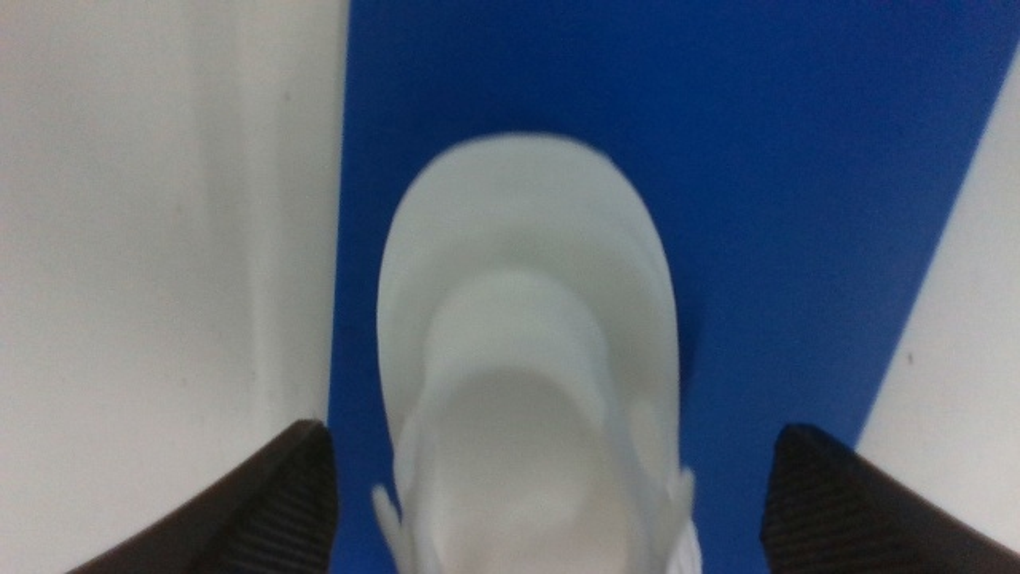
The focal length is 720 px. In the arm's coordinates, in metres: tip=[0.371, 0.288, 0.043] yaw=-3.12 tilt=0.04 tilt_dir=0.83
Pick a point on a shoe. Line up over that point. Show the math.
Shoe: pixel (534, 367)
Going straight down, the gripper lands at: (543, 434)
Gap right in the picture ≈ -0.002 m
Gap up in the picture ≈ 0.013 m
Picture right, in the arm's axes = (cos(yaw), sin(yaw)) = (cos(-3.12), sin(-3.12)) = (-1.000, -0.022)
Picture up, in the arm's axes = (-sin(yaw), cos(yaw)) = (0.022, -1.000)
Move = gap right × picture right + gap up × picture up = -0.002 × (-1.000, -0.022) + 0.013 × (0.022, -1.000) = (0.002, -0.013) m
Target = tip + move = (0.371, 0.288) + (0.002, -0.013) = (0.373, 0.275) m
Distance to move = √(0.002² + (-0.013)²) = 0.013 m
Already lined up (within 0.02 m)? 0.013 < 0.02, so yes
